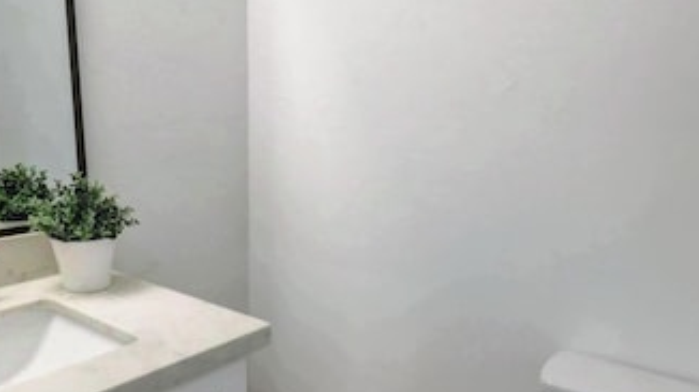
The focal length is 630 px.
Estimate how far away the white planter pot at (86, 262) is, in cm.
124.5
